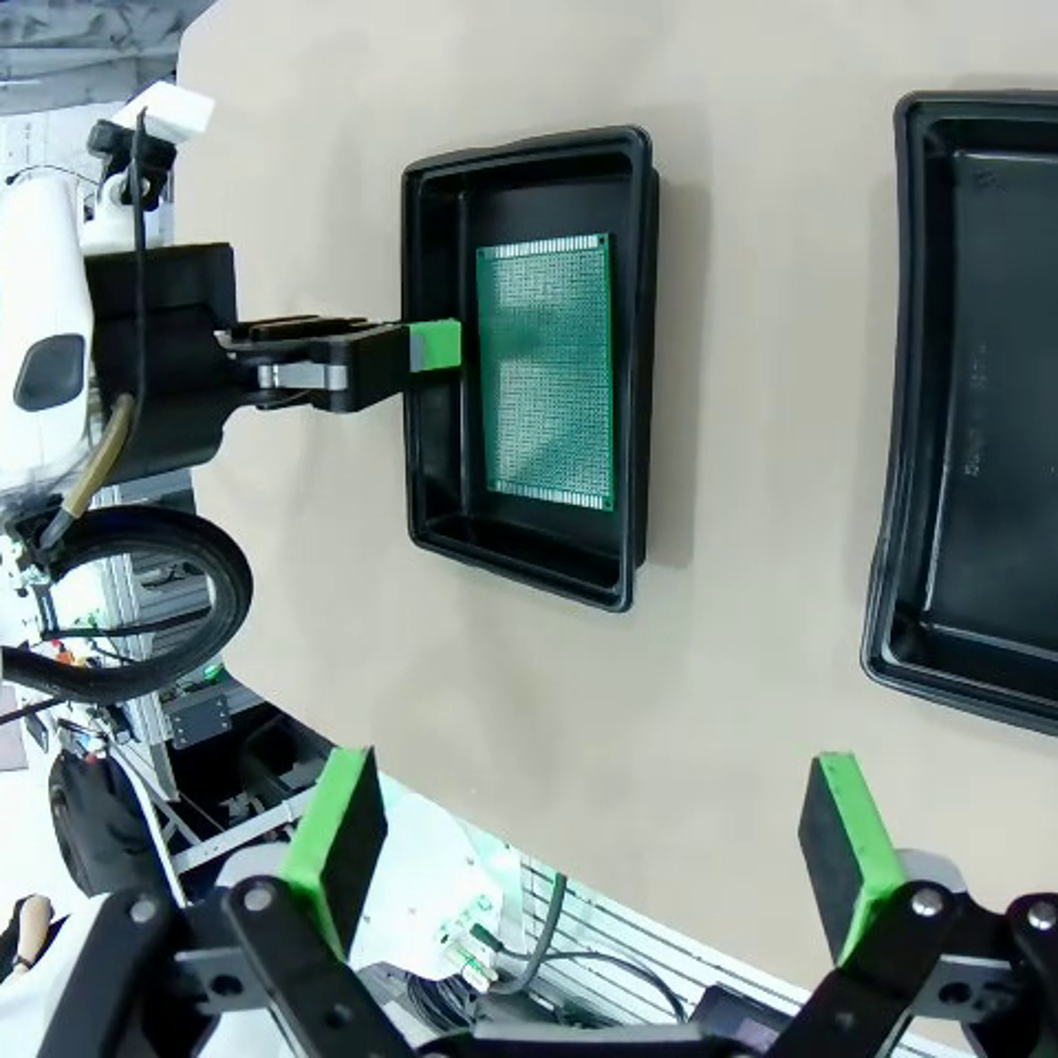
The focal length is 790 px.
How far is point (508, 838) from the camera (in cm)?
46.0
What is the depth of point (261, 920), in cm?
8.7
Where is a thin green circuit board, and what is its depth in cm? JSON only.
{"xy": [545, 292], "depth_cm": 34.1}
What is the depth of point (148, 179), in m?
0.237
